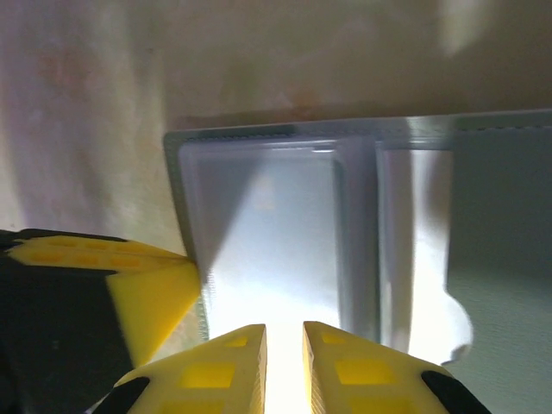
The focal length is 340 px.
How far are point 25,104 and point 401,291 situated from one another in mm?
247

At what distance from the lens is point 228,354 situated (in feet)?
0.238

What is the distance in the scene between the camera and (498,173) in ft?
0.232

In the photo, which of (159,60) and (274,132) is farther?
(159,60)

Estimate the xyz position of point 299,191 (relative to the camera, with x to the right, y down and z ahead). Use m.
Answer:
(0.006, -0.004, 0.096)

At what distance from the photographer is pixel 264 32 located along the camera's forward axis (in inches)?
3.93

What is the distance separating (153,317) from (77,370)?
26mm

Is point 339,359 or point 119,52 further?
point 119,52

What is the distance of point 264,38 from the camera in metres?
0.100

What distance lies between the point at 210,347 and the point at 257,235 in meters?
0.042

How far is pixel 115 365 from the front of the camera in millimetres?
109

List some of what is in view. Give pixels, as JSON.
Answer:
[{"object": "clear sleeve", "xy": [276, 224]}]

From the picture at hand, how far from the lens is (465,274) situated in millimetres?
79

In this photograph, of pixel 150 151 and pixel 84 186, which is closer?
pixel 150 151

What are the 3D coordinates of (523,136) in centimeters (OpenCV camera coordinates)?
(5.0, -1.4, 6.8)

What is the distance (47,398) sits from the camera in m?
0.101

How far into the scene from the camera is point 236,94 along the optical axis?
0.112m
